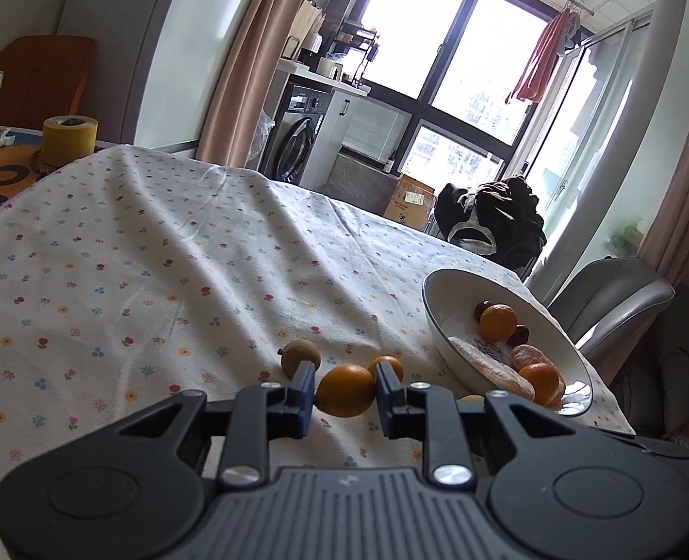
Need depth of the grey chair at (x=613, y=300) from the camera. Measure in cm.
About 95.9 cm.
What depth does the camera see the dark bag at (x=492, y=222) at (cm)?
About 120.4 cm.
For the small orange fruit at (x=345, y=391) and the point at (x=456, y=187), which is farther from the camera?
The point at (x=456, y=187).
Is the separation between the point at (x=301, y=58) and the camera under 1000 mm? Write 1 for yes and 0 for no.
0
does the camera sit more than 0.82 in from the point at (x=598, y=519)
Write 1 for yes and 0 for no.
1
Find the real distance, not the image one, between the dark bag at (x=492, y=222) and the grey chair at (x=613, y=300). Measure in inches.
About 20.5 in.
